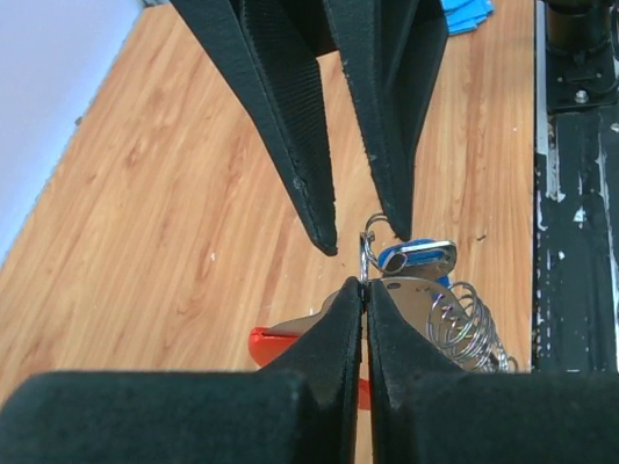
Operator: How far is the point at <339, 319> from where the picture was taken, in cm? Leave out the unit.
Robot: 10.9
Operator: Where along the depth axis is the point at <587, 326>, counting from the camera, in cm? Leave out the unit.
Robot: 39.2
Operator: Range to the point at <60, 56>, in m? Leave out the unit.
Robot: 0.863
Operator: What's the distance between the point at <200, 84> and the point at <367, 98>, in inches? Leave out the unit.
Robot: 28.2
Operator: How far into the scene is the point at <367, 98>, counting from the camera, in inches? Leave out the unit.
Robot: 4.7
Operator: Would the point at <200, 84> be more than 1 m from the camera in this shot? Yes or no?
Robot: No.
